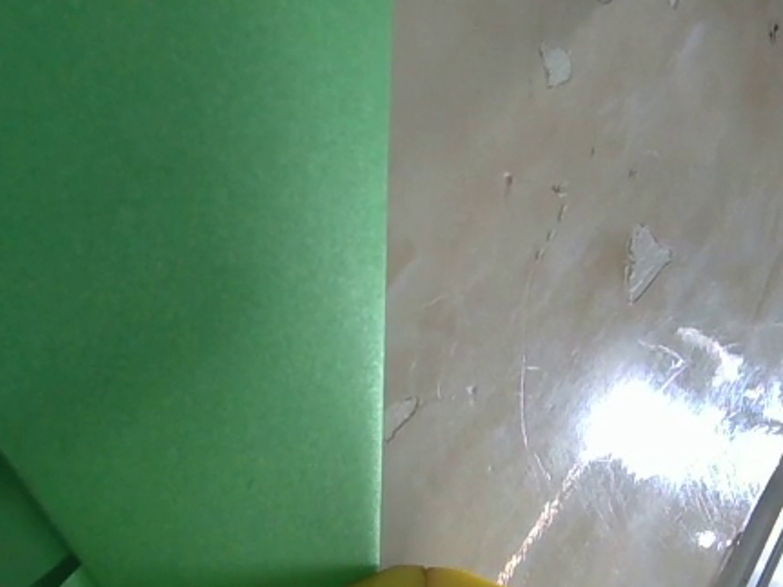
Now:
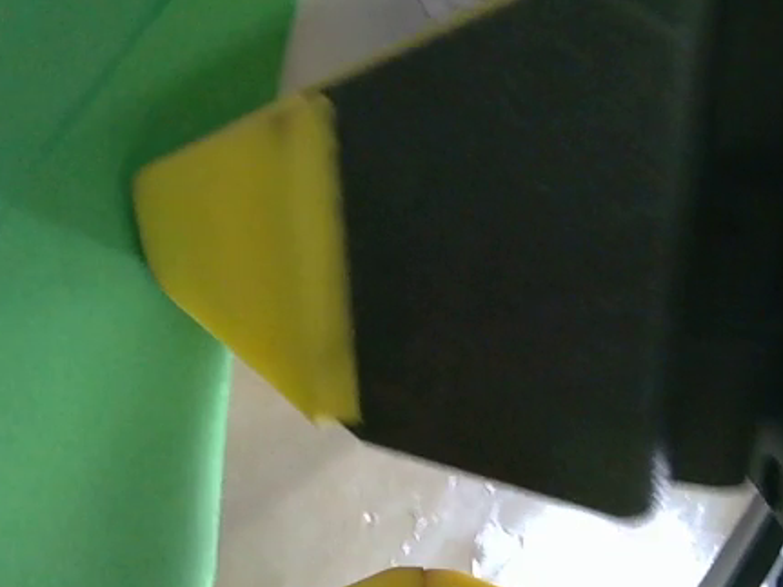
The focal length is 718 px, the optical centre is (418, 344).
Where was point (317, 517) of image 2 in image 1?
[443, 164]
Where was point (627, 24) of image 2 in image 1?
out of view
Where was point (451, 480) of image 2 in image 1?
[594, 152]
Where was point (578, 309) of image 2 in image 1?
out of view
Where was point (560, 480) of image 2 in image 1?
moved
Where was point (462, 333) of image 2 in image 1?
out of view
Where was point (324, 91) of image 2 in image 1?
moved
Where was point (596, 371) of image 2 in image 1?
out of view
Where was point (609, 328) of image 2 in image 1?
out of view
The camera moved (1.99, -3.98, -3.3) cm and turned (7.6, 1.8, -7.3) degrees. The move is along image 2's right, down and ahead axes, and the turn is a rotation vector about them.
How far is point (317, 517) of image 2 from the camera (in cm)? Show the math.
In image 1: (443, 164)
Lens distortion: small
Without the rotation = (443, 164) rotated by (-7.6, -1.8, 7.3) degrees = (436, 265)
Shift in y = 265 - 517 = -252 px
Pixels from centre = 265 - 344 = -79 px
Depth = (focal length * move down - pixels from centre * move ahead) / shift = (718 * (-3.98) - (-79) * (-3.3)) / (-252) = (-2857.64 - 260.7) / (-252) = -3118.34 / (-252) = 12.4 cm
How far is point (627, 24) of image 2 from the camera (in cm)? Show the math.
In image 1: out of view, so can't triangulate
Depth: about 5.7 cm
